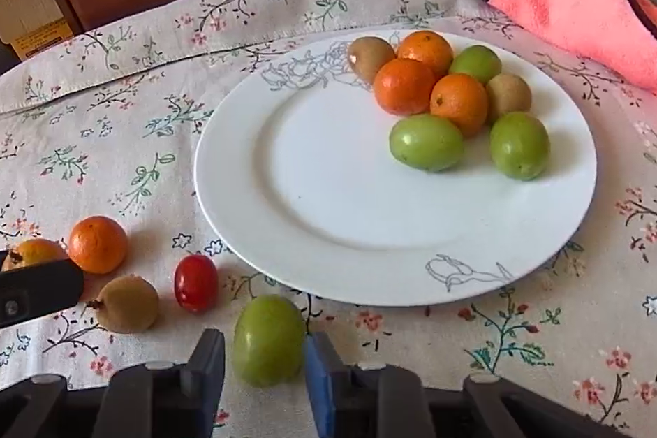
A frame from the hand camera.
| the red cherry tomato at (197, 279) span across (centimetres) | 1.9 |
| the kiwi at (127, 307) aperture needed (centimetres) | 2.7 |
| depth reading for the white plate at (301, 184) (centimetres) | 25.8 |
| depth of the kiwi at (127, 307) (centimetres) | 21.5 |
| distance camera to the red cherry tomato at (197, 279) (centimetres) | 22.3 |
| the kiwi at (127, 307) to the green fruit at (270, 329) straight line (centimetres) | 7.3 |
